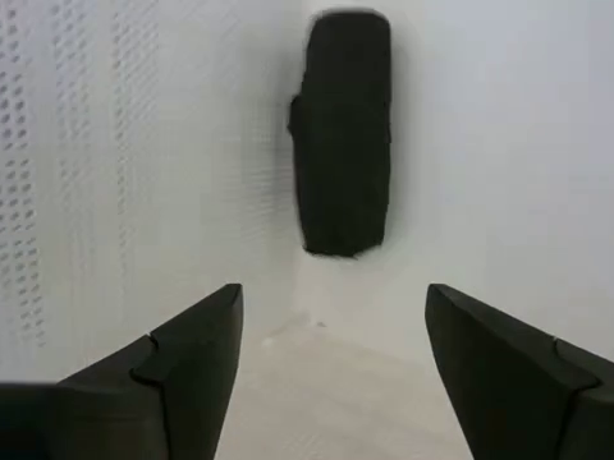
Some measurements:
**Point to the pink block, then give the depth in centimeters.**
No pink block in this image

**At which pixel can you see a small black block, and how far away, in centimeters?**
x=346, y=132, 18.2 cm

